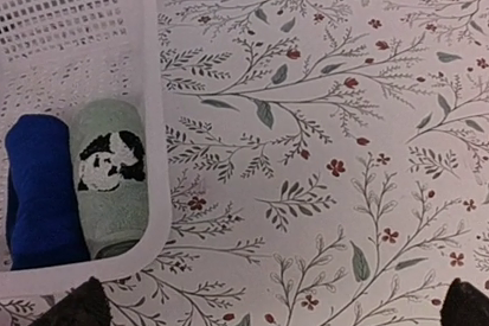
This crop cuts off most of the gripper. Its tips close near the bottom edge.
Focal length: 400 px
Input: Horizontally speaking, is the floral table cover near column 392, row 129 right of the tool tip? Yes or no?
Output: Yes
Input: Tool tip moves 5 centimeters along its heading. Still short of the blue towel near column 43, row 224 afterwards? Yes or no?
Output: Yes
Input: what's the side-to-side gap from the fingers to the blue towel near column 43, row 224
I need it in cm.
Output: 16.8 centimeters to the left
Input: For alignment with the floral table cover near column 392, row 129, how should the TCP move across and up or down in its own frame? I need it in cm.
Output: 11.4 centimeters to the right, 10.0 centimeters down
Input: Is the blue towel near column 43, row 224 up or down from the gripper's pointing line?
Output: Down
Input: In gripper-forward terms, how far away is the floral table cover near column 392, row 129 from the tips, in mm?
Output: 275 millimeters
